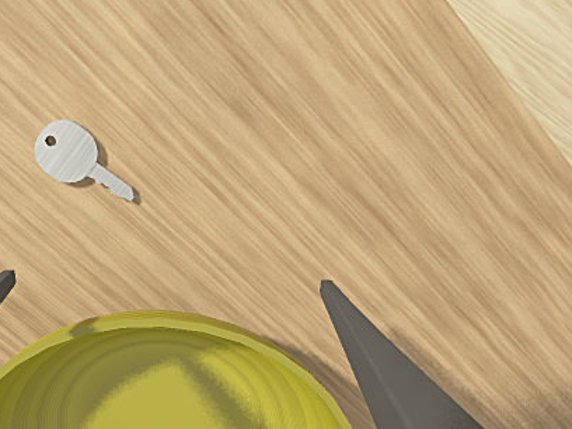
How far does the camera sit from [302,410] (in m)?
0.19

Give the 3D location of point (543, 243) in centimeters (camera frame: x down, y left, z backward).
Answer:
(1.1, -9.8, -20.6)

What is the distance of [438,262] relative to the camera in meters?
0.20

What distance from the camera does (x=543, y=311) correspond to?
21.7cm

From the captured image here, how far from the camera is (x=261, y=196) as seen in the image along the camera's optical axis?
0.18 metres

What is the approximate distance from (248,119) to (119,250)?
2.82 inches

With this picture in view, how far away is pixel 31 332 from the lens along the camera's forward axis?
17.5 cm

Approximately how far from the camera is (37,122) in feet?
0.49

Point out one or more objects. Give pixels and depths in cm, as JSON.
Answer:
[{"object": "key", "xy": [76, 157], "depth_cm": 15.3}]

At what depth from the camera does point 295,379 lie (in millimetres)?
179

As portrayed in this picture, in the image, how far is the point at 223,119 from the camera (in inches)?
6.43

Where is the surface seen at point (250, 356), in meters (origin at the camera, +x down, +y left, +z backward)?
(0.057, 0.016, -0.183)
